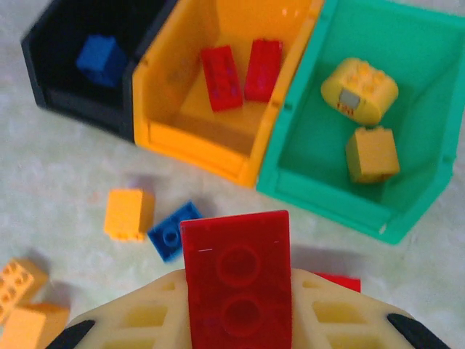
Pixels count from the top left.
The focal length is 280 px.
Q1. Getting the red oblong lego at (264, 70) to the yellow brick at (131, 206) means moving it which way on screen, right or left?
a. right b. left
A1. b

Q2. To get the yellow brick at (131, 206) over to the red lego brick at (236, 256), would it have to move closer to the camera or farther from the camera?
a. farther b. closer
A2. b

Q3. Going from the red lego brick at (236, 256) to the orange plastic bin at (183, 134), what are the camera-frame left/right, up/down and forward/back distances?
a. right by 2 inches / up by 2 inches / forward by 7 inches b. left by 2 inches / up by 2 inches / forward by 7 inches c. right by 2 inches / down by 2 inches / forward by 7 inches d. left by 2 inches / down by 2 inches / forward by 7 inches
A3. b

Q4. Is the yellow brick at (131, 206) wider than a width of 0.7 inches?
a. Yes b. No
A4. a

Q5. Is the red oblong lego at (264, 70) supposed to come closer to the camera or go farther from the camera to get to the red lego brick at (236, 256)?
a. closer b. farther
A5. a

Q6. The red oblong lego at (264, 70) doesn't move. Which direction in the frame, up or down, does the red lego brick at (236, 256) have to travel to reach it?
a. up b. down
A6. a

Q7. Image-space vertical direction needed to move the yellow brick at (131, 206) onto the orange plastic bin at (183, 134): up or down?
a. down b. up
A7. b

